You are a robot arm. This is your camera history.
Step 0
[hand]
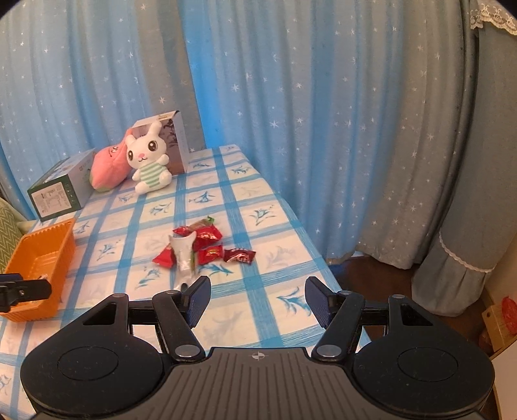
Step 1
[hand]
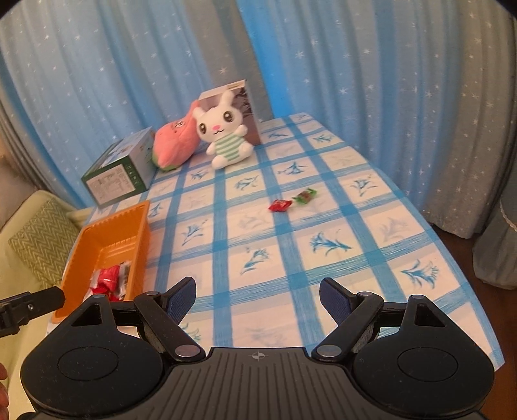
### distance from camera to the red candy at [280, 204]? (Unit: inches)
approximately 17.4in

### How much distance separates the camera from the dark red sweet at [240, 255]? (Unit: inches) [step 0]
approximately 15.7in

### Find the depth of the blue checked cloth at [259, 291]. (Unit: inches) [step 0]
approximately 13.9in

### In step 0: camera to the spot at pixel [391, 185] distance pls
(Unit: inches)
approximately 40.6in

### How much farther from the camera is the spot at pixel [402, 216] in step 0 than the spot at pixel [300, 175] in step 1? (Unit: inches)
22.6in

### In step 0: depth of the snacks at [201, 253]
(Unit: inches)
approximately 16.3in

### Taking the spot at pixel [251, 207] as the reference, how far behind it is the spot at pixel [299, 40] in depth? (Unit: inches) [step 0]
approximately 3.5in

